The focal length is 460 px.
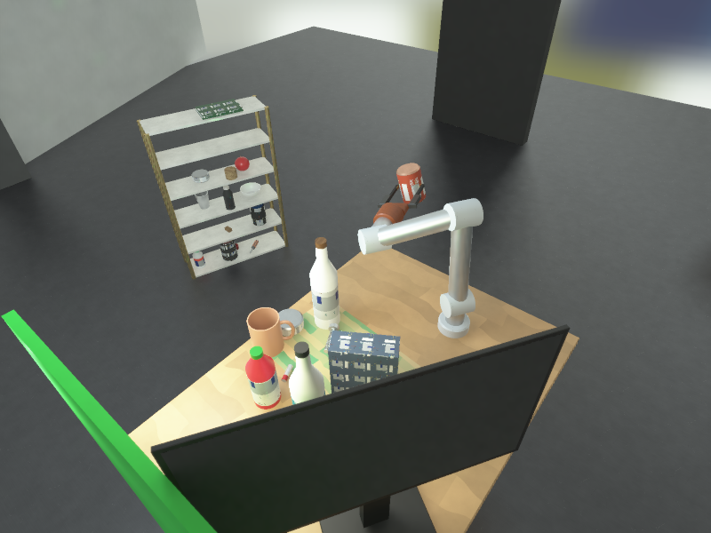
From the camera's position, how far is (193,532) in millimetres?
527

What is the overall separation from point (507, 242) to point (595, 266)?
19.25 inches

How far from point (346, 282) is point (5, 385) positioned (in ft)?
5.503

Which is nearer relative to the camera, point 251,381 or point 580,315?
point 251,381

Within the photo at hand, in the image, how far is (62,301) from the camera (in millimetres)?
2444

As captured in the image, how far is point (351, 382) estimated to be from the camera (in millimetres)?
1112

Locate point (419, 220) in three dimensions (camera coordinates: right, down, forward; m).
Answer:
(0.161, -0.116, 1.176)

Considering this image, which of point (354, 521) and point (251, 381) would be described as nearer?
point (354, 521)

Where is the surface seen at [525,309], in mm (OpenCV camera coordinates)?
(860, 218, 2341)

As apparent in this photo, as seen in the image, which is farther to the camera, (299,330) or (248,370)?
(299,330)

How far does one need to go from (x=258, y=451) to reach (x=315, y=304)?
70.1 centimetres

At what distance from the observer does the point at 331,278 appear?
1246mm

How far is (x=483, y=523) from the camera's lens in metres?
1.587

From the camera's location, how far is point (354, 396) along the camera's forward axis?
613mm

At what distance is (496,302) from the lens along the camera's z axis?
56.51 inches

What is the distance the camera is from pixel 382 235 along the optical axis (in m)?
1.217

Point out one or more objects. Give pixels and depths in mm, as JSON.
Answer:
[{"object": "box", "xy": [361, 358], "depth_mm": 1047}, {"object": "mug", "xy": [269, 336], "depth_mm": 1234}, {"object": "can", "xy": [410, 181], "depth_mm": 1400}]

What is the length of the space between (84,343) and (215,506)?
6.219ft
